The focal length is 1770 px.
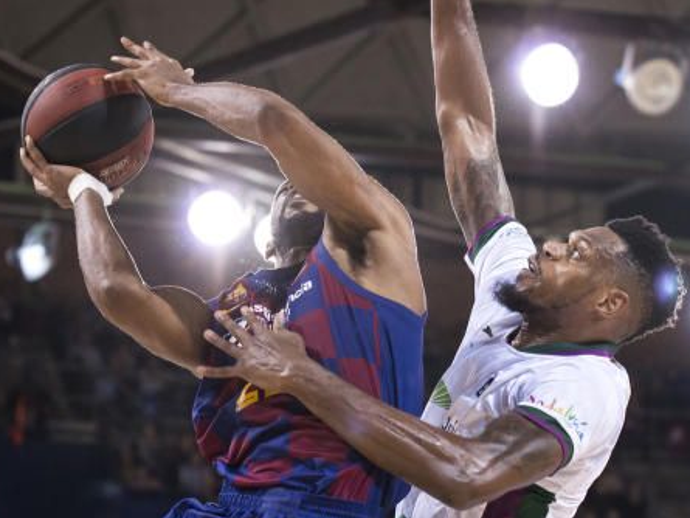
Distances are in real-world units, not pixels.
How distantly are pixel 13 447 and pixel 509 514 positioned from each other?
47.3ft

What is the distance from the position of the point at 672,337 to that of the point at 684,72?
12548 mm

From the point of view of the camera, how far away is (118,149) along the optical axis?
5.01 m

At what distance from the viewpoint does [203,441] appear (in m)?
4.88

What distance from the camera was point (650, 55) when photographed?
13.2m

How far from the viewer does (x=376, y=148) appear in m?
15.2

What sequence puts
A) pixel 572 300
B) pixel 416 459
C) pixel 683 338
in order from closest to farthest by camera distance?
pixel 416 459 < pixel 572 300 < pixel 683 338

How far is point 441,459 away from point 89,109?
148cm

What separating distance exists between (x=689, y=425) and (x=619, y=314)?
18.6 m

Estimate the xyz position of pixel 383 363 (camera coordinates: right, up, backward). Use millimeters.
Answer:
(103, -278, -4703)

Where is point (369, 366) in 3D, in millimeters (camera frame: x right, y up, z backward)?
(66, -285, -4673)

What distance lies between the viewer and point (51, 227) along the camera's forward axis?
15910mm

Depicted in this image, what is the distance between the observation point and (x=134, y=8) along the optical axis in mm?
18778

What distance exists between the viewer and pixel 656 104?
13.5 metres

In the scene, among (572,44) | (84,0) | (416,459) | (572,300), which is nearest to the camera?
(416,459)

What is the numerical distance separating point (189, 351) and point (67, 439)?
1459cm

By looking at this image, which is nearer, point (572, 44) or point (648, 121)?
point (572, 44)

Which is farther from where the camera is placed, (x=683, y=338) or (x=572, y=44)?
(x=683, y=338)

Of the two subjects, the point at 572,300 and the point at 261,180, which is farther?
the point at 261,180

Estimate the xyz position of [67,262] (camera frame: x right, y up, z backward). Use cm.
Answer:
(-353, -5, -2269)

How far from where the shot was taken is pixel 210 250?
22.0 meters

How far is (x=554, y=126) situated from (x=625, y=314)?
613 inches

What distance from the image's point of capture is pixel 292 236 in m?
5.14
